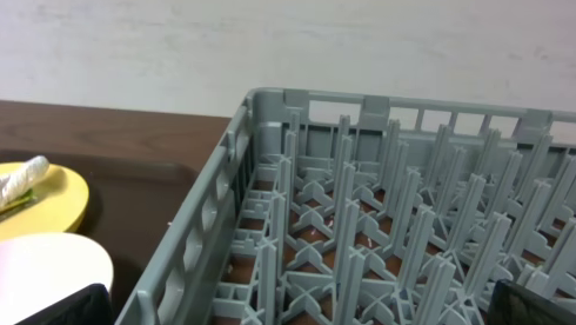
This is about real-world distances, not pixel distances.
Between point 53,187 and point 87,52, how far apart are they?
27.1 centimetres

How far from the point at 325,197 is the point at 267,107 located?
4.98 inches

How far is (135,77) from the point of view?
60.1cm

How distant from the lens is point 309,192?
16.61 inches

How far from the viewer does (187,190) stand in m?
0.44

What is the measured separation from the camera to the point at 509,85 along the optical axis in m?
0.57

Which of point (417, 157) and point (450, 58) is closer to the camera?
point (417, 157)

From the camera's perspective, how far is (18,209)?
1.251ft

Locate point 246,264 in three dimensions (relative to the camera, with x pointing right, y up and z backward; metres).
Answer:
(-0.037, -0.091, -0.337)

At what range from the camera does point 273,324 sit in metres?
0.25

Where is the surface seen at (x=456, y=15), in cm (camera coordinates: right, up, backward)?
(23.5, 20.4, -53.3)

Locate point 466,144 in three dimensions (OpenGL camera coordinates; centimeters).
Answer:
(21.6, 2.2, -46.0)

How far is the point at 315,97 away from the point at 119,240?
0.26m

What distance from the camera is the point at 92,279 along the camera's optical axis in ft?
0.89

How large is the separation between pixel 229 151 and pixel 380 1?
335 millimetres

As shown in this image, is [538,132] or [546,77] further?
[546,77]

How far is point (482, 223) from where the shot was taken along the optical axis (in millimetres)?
371

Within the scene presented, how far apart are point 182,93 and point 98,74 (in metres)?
0.14

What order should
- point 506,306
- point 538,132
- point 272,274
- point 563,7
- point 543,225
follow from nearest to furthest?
1. point 506,306
2. point 272,274
3. point 543,225
4. point 538,132
5. point 563,7

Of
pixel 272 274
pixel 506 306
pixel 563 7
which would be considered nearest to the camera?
pixel 506 306

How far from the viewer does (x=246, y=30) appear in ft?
1.83

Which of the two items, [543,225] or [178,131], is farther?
[178,131]

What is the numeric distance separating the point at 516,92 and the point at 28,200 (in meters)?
0.66
